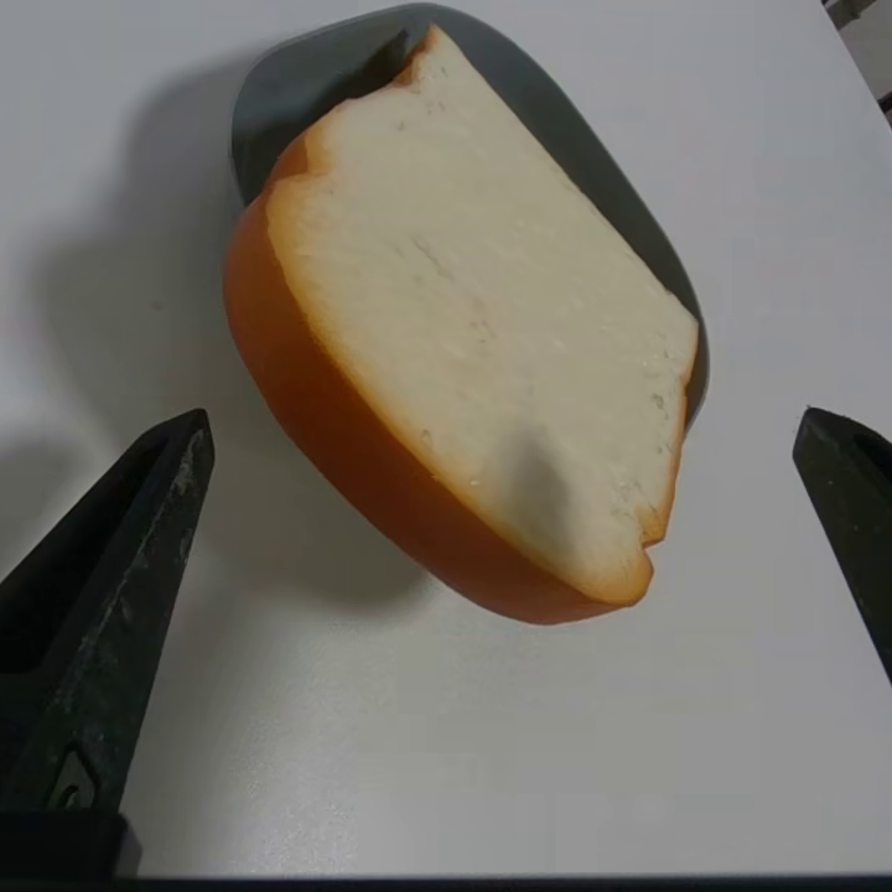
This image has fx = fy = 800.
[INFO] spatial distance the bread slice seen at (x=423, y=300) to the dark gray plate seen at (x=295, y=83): 8 centimeters.
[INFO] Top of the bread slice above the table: 5 centimeters.
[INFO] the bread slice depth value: 14 centimeters.
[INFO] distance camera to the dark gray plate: 18 centimeters.
